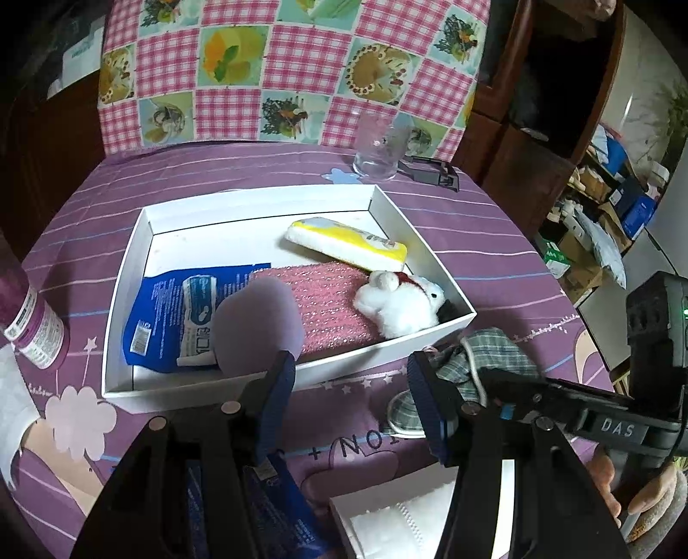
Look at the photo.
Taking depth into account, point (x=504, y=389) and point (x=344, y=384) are 4.3 inches apart.
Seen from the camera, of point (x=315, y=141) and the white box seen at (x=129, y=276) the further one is point (x=315, y=141).
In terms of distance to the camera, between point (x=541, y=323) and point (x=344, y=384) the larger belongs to point (x=541, y=323).
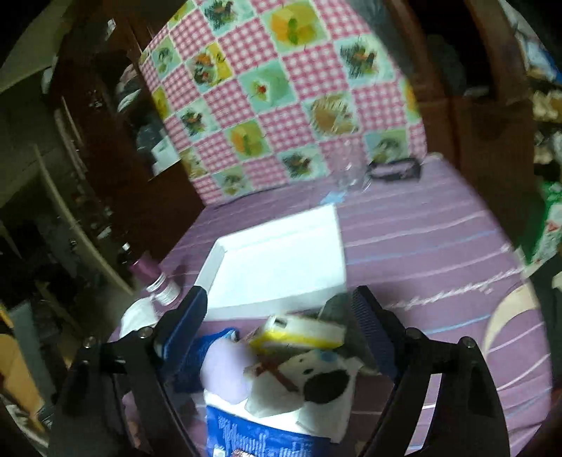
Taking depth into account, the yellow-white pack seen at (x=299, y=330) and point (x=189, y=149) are 26.7 inches apart.
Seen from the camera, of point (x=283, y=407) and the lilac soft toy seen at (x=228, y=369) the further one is the lilac soft toy seen at (x=228, y=369).
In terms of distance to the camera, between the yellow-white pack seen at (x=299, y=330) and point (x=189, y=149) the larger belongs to point (x=189, y=149).
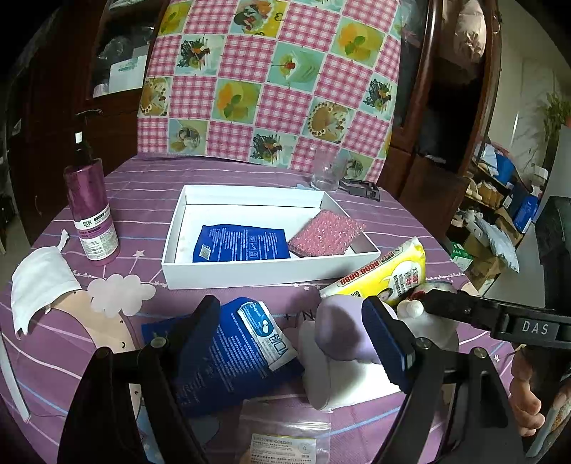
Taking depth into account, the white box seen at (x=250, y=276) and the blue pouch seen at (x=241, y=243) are 2.8 inches apart.
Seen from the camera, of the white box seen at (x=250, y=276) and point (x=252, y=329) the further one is the white box seen at (x=250, y=276).
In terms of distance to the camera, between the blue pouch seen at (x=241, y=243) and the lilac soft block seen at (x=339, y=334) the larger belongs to the blue pouch.
